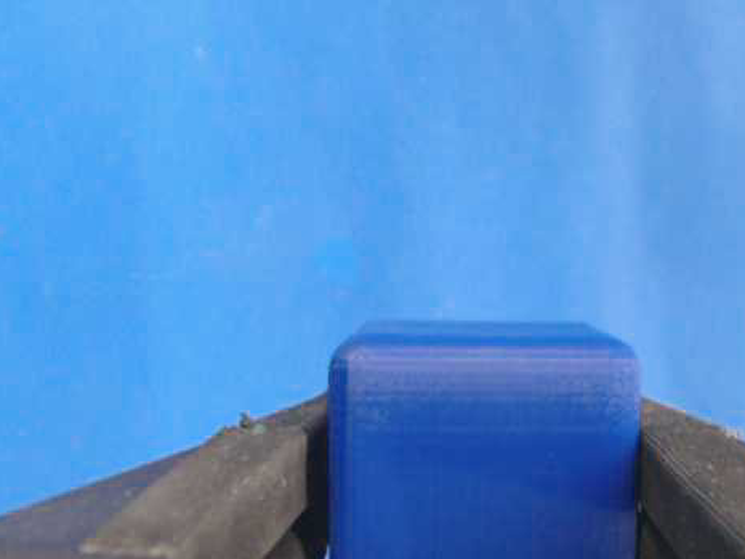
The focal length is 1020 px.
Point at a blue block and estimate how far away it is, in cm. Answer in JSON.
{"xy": [483, 479], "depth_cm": 12.8}
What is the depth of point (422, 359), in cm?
12.7
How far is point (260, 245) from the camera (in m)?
0.27
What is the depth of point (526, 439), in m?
0.13
